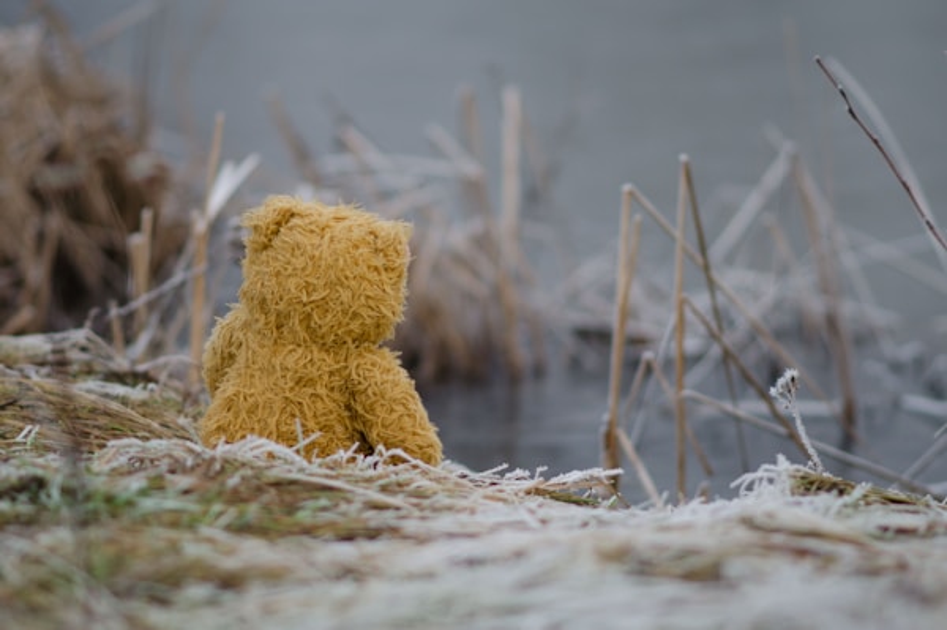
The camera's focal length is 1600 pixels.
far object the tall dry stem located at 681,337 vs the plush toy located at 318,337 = the tall dry stem
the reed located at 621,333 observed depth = 1.413 m
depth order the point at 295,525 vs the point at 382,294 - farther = the point at 382,294
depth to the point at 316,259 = 1.106 m
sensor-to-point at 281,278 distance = 1.112 m
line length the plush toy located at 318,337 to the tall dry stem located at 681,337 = 0.433 m
